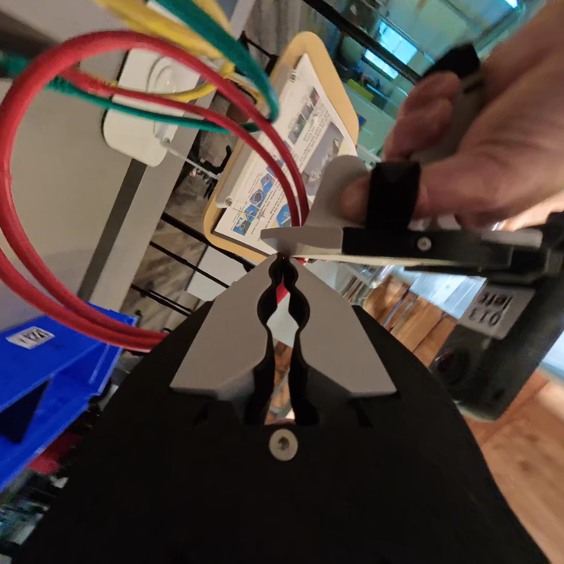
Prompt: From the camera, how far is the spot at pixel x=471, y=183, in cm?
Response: 10.5

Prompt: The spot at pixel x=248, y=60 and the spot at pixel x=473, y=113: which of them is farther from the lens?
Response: spot at pixel x=473, y=113

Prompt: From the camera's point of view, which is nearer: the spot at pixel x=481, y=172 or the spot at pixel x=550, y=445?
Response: spot at pixel x=481, y=172

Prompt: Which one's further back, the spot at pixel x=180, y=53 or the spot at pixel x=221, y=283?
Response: spot at pixel x=221, y=283

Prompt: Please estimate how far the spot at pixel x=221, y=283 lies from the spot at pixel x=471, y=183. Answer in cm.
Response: 161.5

